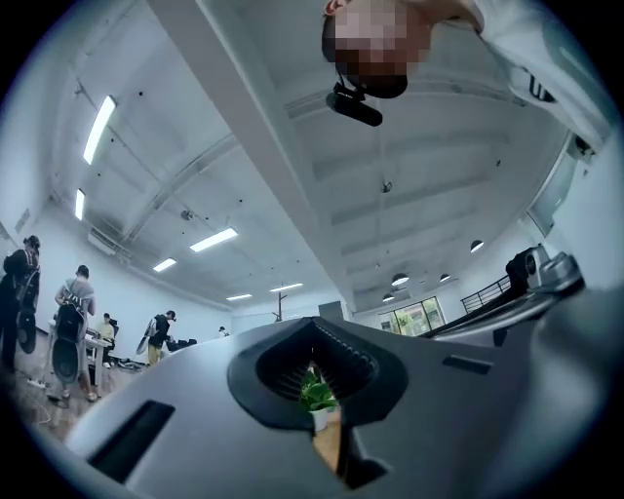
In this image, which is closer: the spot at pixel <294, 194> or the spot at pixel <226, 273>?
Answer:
The spot at pixel <294, 194>
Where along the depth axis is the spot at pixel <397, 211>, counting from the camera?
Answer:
3.27 m
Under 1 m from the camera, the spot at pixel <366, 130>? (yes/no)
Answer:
No
